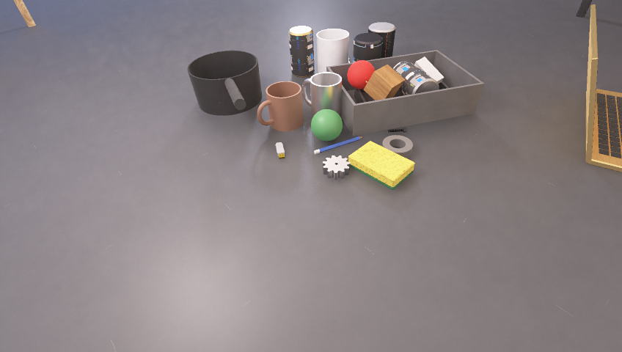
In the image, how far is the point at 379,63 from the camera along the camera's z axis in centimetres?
87.2

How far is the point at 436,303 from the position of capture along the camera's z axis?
0.455m

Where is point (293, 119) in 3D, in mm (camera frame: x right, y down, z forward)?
(-38, -126, 759)

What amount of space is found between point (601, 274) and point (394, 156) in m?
0.347

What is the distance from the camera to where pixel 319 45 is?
3.048 ft

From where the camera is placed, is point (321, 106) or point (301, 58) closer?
point (321, 106)

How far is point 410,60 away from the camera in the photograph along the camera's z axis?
0.889m

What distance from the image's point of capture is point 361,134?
75.4cm

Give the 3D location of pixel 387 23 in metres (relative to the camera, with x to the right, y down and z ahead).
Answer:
(0.214, -0.424, 0.958)

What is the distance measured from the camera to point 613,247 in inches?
20.05

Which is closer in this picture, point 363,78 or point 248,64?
point 363,78

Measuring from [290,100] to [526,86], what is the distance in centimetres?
62.0

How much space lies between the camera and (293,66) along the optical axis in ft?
3.156

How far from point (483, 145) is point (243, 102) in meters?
0.491

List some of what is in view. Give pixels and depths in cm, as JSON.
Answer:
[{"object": "mug", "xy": [283, 108], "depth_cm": 73.5}, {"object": "block", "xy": [429, 69], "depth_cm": 83.6}, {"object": "cube", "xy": [383, 83], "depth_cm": 74.3}]

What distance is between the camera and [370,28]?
3.084 feet

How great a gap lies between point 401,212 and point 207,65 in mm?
636

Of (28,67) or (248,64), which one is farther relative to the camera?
(28,67)
